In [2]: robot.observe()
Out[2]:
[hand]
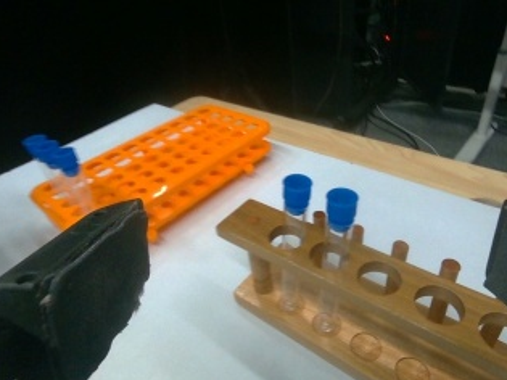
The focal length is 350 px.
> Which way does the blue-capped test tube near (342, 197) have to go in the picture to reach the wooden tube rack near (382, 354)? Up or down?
down
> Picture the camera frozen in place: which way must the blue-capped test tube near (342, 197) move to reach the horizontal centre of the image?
left
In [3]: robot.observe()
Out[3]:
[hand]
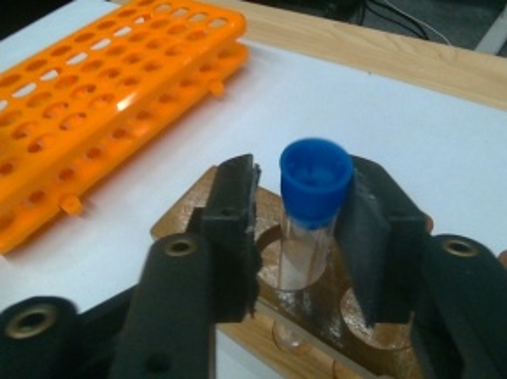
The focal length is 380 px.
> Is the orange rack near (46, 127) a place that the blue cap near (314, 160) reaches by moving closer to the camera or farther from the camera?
farther
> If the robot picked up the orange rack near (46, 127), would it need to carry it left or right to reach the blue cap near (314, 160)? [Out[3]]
right
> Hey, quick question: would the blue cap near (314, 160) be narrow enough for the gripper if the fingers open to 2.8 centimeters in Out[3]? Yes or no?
yes
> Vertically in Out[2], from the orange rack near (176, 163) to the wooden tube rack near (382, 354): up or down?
down
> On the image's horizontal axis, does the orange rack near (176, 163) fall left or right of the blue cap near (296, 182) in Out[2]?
left
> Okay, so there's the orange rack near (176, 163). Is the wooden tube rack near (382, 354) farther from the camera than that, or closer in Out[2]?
closer
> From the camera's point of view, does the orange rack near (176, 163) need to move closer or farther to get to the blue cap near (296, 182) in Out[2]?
closer
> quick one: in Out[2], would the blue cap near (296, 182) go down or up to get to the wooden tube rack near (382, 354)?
down
